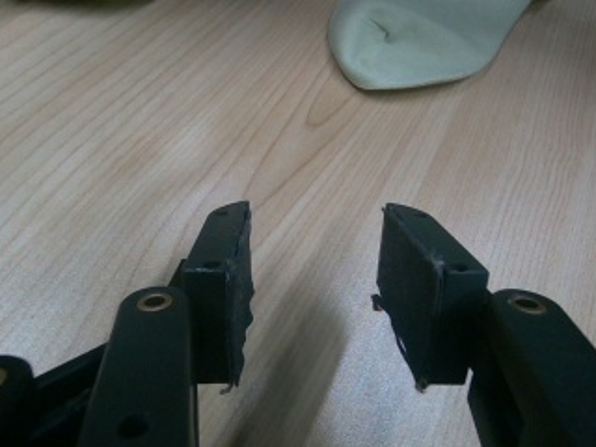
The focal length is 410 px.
If you stretched a string from the spot at 4,298 straight to the spot at 393,339, how long would it be in mm? Roughly is fine. Answer in a sentence.
It's about 109 mm.
If you stretched a string from the spot at 265,244 straight to the spot at 509,310, how long would it be in mm? Roughly is fine. Answer in a sentence.
It's about 75 mm.
If you stretched a string from the spot at 51,71 straight to the spot at 589,176, how long would it be in mm? Roughly is fine. Answer in a sentence.
It's about 218 mm.
What's the distance from my viewpoint to the spot at 4,298 in mm? Roughly is fine. Answer in a sentence.
It's roughly 103 mm from the lens.
How far off is the spot at 393,339 from whoever took this picture in mm? Roughly is fine. Tell me briefly.
Around 121 mm.
Give the depth of the spot at 265,244 relative to the camera. I need it in mm. Roughly is fine. Tell me briefly.
Depth: 127 mm.
Out of the spot at 509,310 and the spot at 51,71, which one is the farther away? Tell me briefly.
The spot at 51,71, I'd say.
